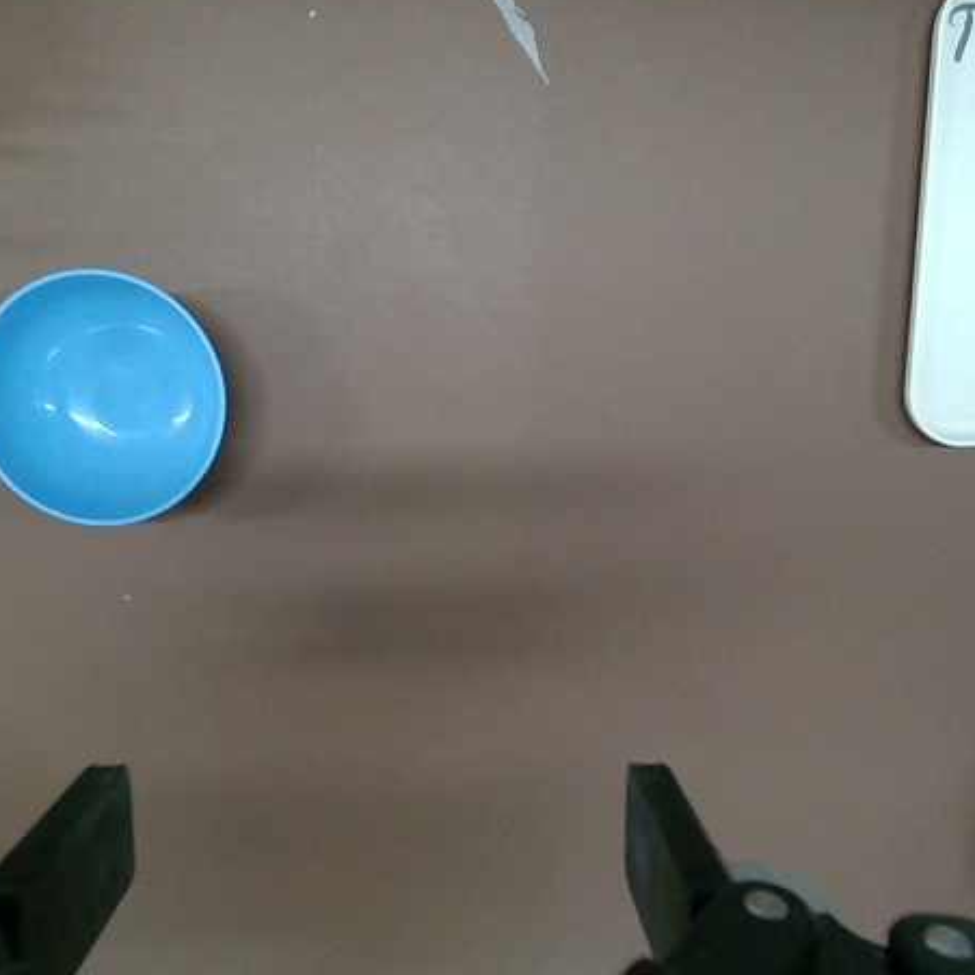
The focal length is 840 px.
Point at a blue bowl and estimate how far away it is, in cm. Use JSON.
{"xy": [94, 375], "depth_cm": 47.4}
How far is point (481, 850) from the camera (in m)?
0.54
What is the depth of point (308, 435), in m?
0.49
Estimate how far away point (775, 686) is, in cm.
52.3
